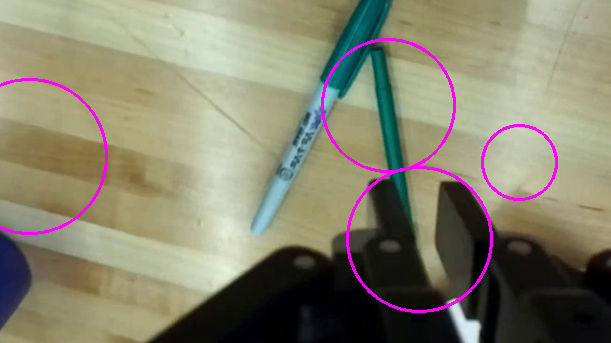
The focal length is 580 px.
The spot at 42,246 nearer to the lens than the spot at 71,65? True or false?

false

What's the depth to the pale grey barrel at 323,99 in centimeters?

26.0

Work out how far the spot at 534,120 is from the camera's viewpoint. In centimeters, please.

25.6

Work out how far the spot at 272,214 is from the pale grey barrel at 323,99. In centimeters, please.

7.1

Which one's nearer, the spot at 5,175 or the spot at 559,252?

spot at 559,252

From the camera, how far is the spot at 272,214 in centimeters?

29.8

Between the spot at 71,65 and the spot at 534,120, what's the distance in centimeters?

22.1

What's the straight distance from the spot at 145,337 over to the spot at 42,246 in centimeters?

8.2

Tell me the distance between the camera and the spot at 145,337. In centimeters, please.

36.5

